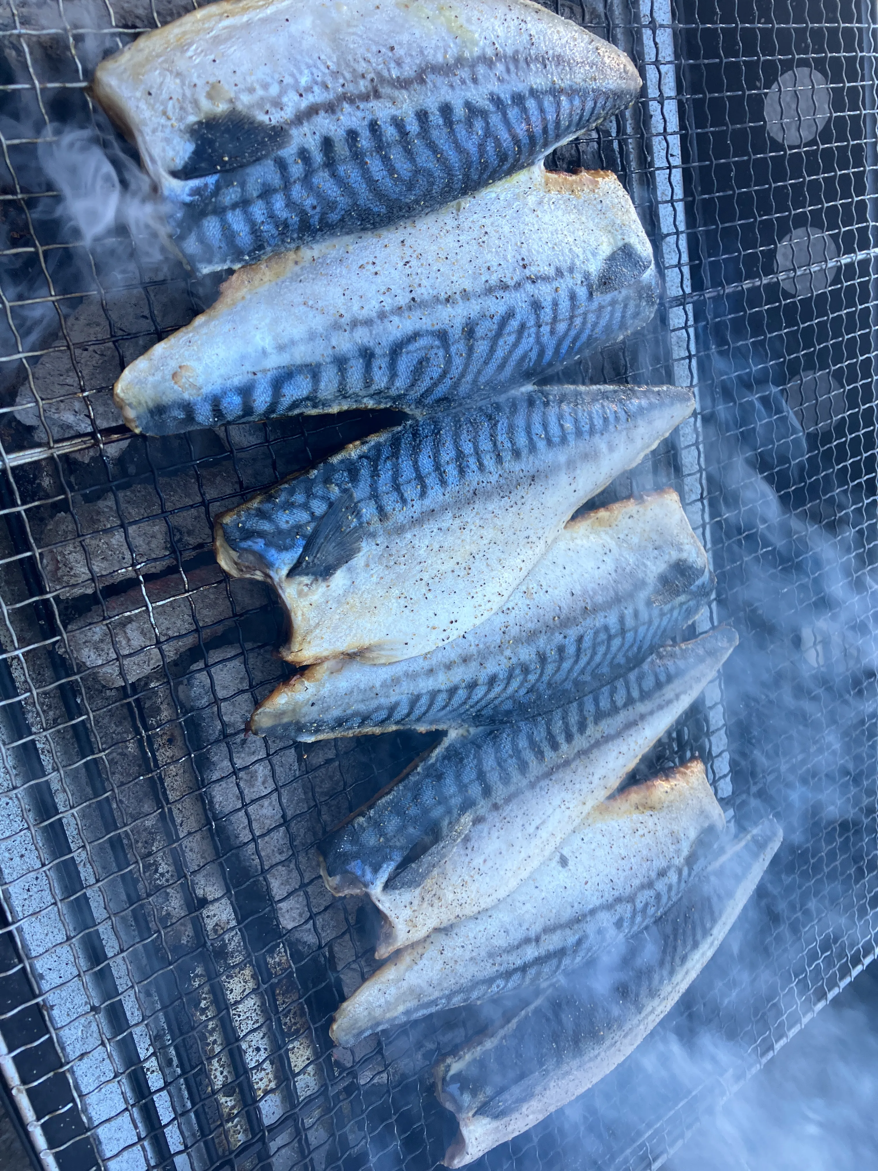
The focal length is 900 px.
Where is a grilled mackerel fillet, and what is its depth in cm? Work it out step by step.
Pixel: (410, 312)
Endpoints: (120, 396), (644, 241)
Apparent span = √((644 - 120)² + (396 - 241)²) = 546 px
Physical span ≈ 24.0 cm
Depth = focal length × physical span / apparent span = 900 × 24.0 / 546 = 39.6 cm
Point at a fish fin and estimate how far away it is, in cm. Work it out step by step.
Pixel: (230, 144)
Endpoints: (171, 171), (287, 128)
Apparent span = √((287 - 171)² + (171 - 128)²) = 124 px
Physical span ≈ 4.7 cm
Depth = focal length × physical span / apparent span = 900 × 4.7 / 124 = 34.1 cm
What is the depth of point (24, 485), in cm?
42.2
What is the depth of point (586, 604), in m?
0.468
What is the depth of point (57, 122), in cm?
39.0
